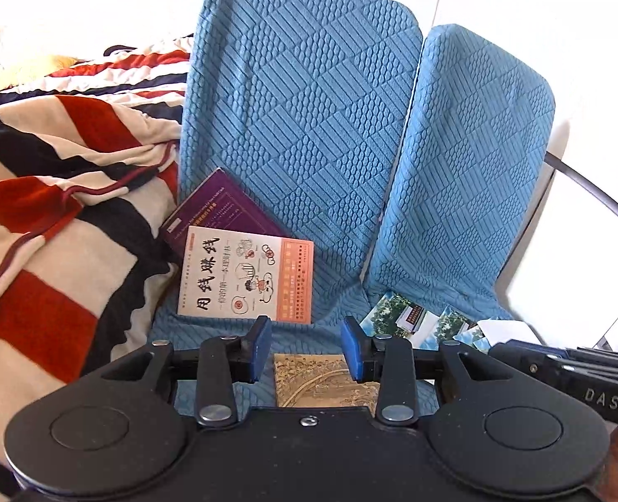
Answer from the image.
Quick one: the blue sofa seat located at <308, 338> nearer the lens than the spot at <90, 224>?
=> no
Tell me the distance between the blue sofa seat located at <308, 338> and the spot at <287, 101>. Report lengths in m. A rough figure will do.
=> 0.37 m
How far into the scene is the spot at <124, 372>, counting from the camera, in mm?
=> 72 mm
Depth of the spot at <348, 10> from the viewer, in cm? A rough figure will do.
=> 37 cm
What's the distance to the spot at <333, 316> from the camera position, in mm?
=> 518 mm
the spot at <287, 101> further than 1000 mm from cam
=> no
